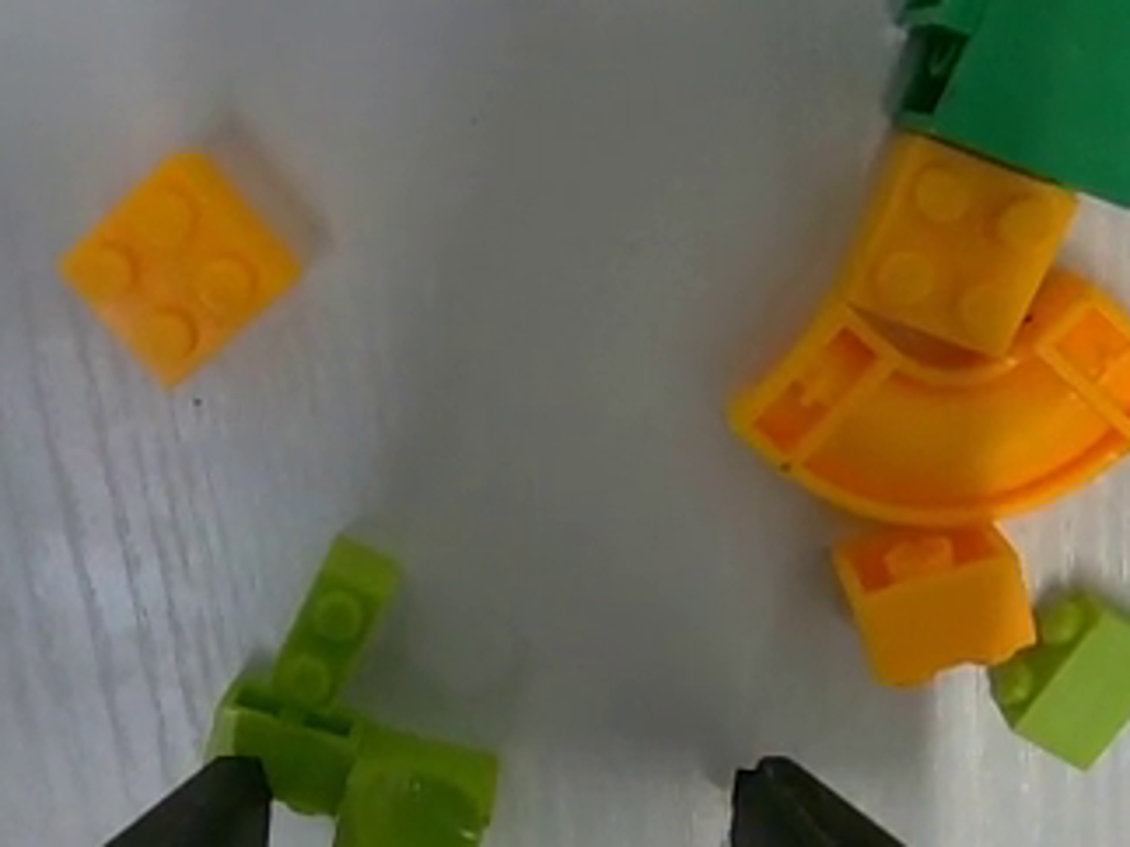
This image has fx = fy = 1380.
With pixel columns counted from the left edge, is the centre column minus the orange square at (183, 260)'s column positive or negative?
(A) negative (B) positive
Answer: B
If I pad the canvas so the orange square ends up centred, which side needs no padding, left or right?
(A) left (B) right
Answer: B
